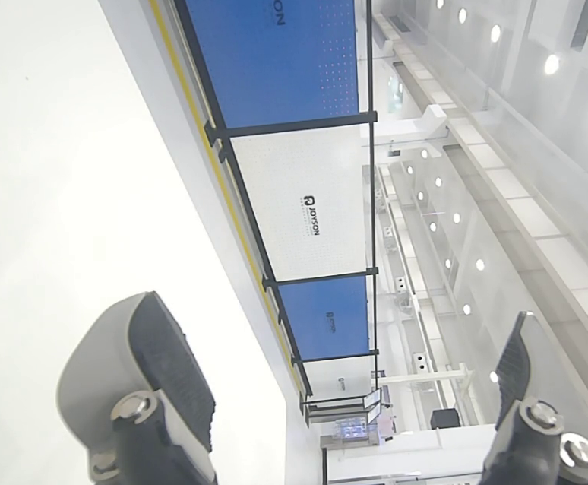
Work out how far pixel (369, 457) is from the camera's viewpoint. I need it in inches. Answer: 134.5 in.
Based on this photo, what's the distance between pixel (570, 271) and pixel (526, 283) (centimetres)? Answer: 60.7 cm.
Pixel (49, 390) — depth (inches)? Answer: 9.8 in.
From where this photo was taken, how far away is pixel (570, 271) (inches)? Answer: 146.8 in.
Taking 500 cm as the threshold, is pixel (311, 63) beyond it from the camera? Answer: No.
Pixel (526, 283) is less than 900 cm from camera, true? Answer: Yes.
